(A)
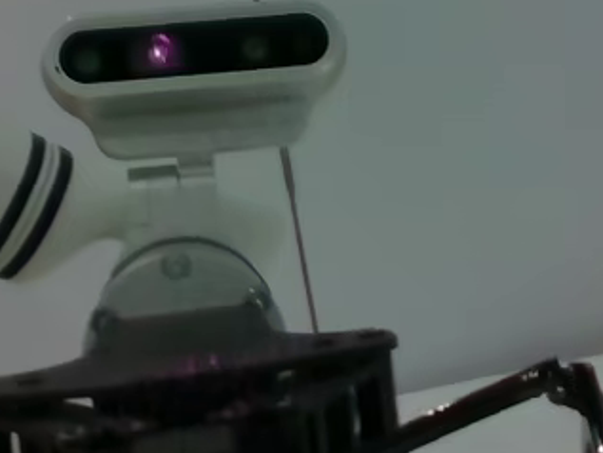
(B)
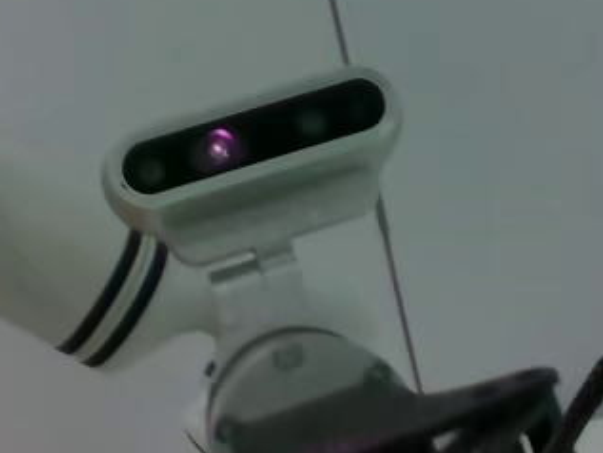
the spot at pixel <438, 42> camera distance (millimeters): 723
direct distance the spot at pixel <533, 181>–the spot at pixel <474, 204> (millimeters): 42
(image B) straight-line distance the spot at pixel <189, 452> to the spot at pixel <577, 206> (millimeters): 304
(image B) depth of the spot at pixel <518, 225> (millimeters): 759
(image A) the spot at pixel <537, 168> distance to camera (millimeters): 782
